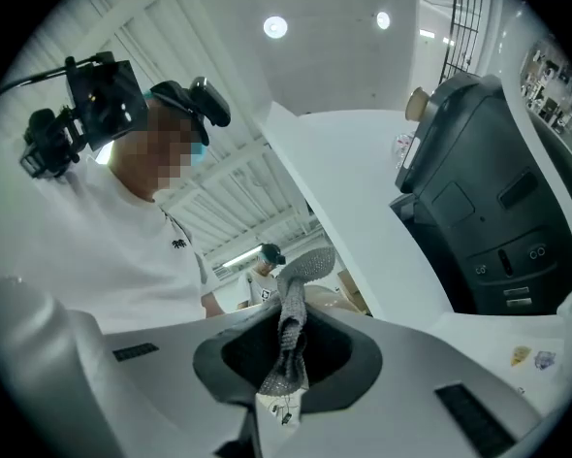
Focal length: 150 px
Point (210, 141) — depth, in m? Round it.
1.44 metres.
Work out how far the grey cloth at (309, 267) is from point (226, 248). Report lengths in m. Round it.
3.37 metres.
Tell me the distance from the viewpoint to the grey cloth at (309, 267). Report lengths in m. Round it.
0.11 metres.
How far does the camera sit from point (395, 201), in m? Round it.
0.81 metres.
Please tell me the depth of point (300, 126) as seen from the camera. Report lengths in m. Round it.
0.83 metres.
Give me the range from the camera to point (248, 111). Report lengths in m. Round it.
1.24 metres.
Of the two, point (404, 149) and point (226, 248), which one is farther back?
Point (226, 248).
